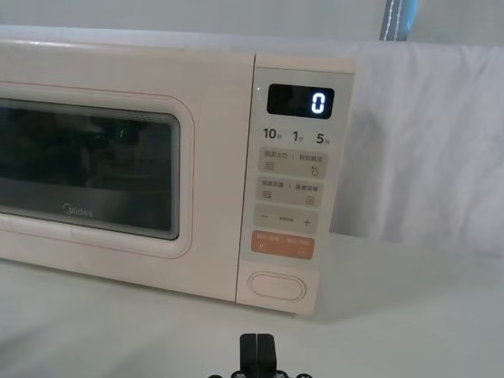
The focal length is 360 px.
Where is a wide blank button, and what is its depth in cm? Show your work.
Location: (277, 285)
Opposite edges: (247, 282), (306, 290)
Size in pixels = √((306 − 247)² + (290 − 282)²) = 60 px
True size ≈ 5.9 cm
Distance from the camera = focal length × true size / size in pixels = 360 × 5.9 / 60 = 35.4 cm
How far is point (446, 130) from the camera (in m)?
0.575
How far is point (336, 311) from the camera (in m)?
0.397
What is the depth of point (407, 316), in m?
0.397
